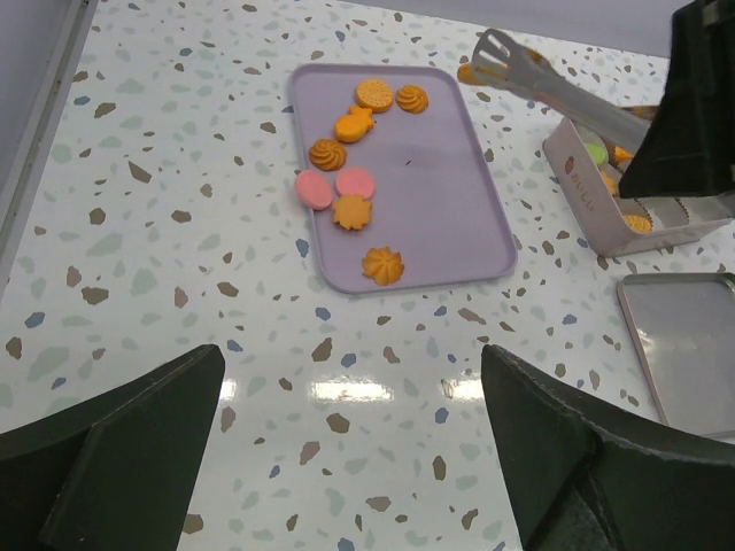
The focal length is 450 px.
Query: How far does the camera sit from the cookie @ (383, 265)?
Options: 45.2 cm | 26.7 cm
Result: 45.2 cm
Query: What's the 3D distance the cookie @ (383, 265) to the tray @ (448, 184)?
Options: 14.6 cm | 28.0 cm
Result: 14.6 cm
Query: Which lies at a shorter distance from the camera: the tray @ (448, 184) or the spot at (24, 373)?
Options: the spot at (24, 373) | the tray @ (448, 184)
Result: the spot at (24, 373)
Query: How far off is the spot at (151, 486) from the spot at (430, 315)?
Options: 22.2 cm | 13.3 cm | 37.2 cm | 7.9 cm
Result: 37.2 cm
